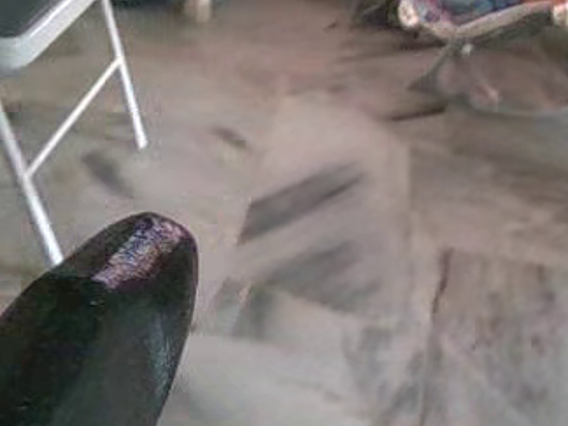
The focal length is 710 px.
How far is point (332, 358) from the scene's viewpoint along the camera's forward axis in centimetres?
109.2

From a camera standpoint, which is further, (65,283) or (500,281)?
(500,281)

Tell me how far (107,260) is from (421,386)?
104.7 centimetres

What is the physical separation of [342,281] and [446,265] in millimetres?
212

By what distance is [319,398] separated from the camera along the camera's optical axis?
102.8 centimetres

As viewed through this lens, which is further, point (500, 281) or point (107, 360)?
point (500, 281)

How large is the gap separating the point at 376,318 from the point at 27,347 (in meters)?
1.128

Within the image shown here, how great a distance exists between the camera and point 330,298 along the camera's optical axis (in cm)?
119.4

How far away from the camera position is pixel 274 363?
1069 millimetres

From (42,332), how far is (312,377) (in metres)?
1.018

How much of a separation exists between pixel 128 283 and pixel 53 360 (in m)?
0.016

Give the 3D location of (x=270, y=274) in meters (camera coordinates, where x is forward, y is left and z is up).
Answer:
(1.220, 0.021, -0.106)

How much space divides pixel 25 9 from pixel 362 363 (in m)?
0.699

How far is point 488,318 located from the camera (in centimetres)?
120.3

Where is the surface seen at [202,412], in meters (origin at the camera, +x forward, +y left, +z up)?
(0.987, 0.111, -0.276)

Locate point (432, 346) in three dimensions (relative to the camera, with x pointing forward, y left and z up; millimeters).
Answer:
(1137, -243, -219)

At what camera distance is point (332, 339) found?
1120 mm

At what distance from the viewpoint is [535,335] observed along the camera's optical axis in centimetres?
118.4

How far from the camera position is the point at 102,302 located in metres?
0.075

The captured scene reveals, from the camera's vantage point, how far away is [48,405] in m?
0.064
